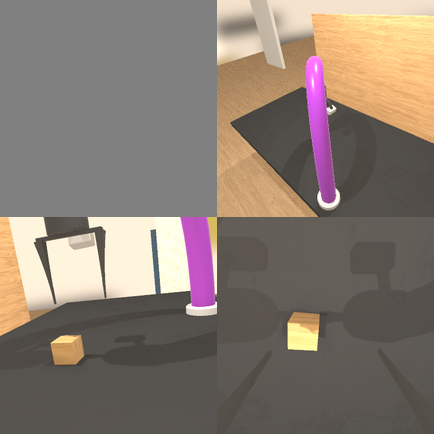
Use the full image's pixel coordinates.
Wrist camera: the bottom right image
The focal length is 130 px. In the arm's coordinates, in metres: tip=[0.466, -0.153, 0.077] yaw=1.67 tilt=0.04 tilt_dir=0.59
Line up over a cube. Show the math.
Cube: at (303, 331)
Where the gripper would land: (323, 311)
Offset right in the image ≈ -0.029 m
Offset up in the image ≈ -0.014 m
Image right, in the arm's axes = (cos(yaw), sin(yaw)) = (cos(1.67), sin(1.67)) = (-0.099, 0.995)
Image up, in the arm's axes = (-sin(yaw), cos(yaw)) = (-0.995, -0.099)
Move = offset right × image right + offset up × image up = -0.029 × (-0.099, 0.995) + (-0.014) × (-0.995, -0.099) = (0.017, -0.027) m
Target = tip + move = (0.466, -0.153) + (0.017, -0.027) = (0.483, -0.180) m
Distance to move = √(0.017² + (-0.027)²) = 0.032 m
Lined up to begin with (within 0.02 m)? 0.032 ≥ 0.02, so no
